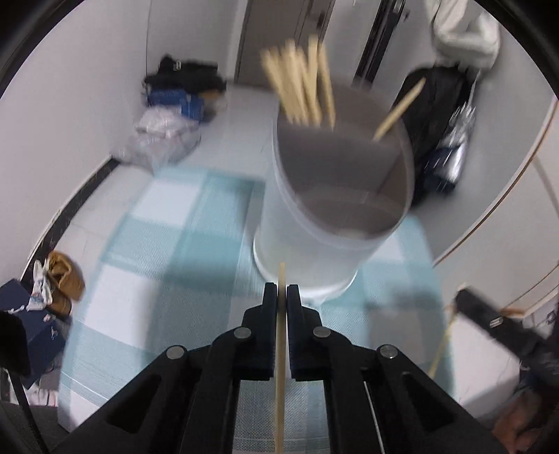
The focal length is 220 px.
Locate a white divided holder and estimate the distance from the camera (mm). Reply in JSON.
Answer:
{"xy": [335, 210], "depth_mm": 153}

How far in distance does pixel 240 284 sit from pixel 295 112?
6.63 inches

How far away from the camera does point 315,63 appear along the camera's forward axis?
128mm

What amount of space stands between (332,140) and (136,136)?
3.838 feet

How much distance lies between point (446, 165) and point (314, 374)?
484 millimetres

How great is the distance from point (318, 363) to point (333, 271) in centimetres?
11.8

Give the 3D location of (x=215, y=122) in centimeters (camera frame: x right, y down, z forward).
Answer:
(-44.1, -80.9, 130.2)

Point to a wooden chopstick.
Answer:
(280, 367)

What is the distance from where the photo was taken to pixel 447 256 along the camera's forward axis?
1.300ft

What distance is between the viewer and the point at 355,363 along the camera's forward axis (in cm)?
6.2

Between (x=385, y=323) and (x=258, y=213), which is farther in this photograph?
(x=258, y=213)

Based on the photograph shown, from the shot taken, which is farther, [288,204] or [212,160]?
[212,160]

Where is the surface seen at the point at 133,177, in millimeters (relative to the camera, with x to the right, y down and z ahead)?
(-708, -295, 849)

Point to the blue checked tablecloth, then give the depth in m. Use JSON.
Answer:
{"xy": [147, 265], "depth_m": 0.200}

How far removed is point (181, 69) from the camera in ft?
2.649

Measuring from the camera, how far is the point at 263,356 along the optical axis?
0.231ft

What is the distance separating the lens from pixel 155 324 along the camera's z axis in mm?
168

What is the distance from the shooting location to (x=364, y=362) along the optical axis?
6.7 cm

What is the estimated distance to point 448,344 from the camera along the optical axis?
0.675 feet
